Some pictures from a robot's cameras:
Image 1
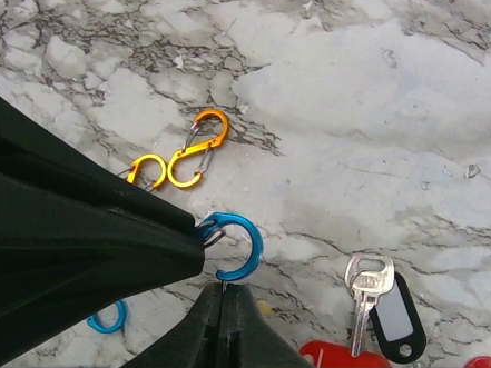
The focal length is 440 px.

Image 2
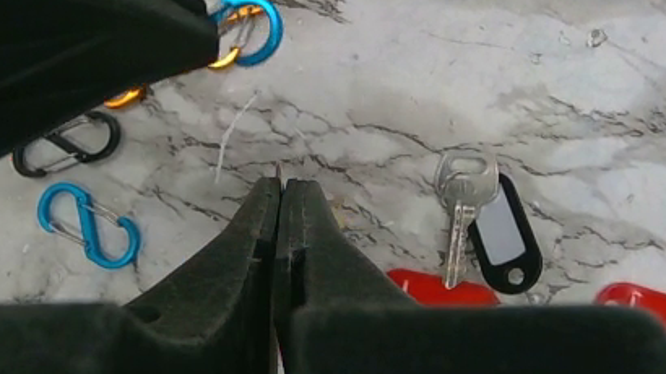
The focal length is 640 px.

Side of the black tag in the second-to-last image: right.
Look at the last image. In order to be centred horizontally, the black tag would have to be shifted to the left.
